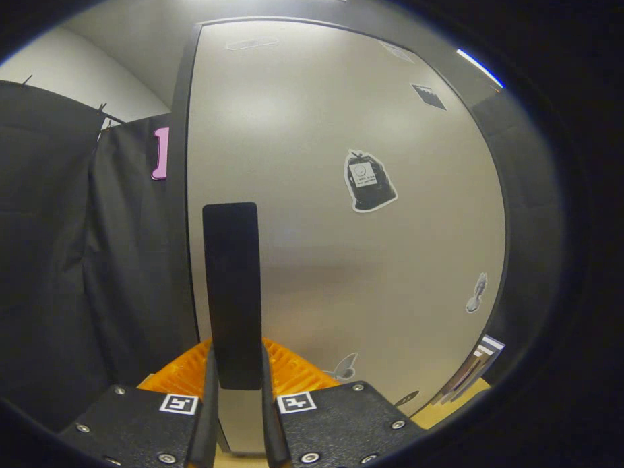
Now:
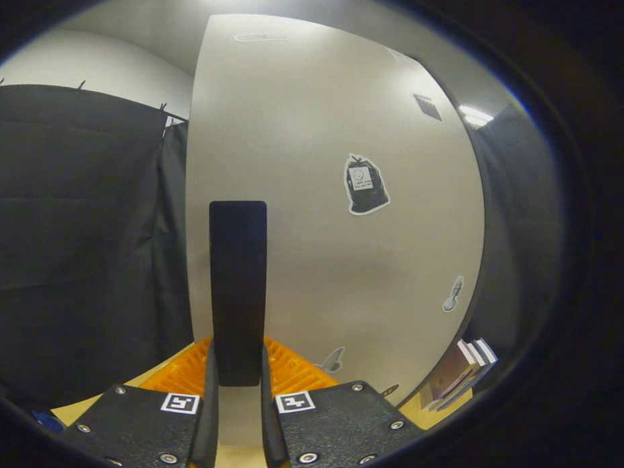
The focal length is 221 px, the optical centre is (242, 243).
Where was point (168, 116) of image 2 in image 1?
[105, 117]
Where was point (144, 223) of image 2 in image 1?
[73, 240]
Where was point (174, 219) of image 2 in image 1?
[106, 235]
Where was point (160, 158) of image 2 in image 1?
[92, 166]
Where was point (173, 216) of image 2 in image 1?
[104, 231]
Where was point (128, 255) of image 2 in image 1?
[58, 279]
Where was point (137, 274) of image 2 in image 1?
[69, 302]
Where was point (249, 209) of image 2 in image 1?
moved
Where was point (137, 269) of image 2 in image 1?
[69, 295]
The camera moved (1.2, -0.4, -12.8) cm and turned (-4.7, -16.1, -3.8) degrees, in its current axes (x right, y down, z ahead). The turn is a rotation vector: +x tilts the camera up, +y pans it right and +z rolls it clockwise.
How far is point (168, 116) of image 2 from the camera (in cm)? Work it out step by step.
Same point in image 1: (105, 117)
Lens distortion: too large to triangulate
Depth: about 110.1 cm
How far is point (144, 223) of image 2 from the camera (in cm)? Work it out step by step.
Same point in image 1: (73, 240)
Lens distortion: too large to triangulate
Depth: about 100.9 cm
